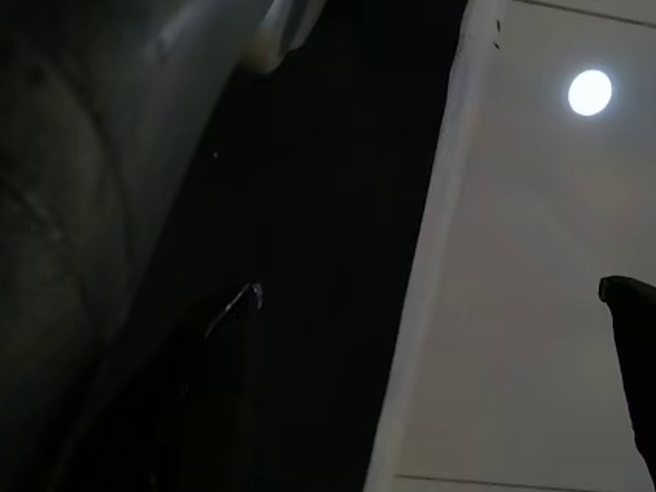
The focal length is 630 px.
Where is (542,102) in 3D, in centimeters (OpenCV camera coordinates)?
(19.6, -13.1, 54.9)

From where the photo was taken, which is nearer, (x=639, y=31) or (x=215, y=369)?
(x=215, y=369)

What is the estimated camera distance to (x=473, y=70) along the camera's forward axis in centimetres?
53.8

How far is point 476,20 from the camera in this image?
51.9cm

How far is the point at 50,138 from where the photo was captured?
0.338 feet

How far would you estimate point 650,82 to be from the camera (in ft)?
1.766

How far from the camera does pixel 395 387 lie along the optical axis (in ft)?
2.237

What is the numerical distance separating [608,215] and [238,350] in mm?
571

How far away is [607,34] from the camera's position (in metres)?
0.523

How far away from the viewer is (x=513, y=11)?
517 millimetres

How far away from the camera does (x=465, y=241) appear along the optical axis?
0.606m

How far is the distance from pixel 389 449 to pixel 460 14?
0.475 meters

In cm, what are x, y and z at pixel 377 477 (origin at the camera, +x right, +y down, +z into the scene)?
(5.8, 26.3, 73.7)

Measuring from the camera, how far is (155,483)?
0.230ft

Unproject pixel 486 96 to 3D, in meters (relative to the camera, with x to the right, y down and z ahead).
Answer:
(0.144, -0.135, 0.547)

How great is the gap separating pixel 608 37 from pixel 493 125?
128 mm

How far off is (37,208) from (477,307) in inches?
22.77

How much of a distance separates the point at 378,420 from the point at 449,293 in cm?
17.1

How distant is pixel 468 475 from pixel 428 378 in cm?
14.9

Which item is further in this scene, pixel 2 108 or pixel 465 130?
pixel 465 130
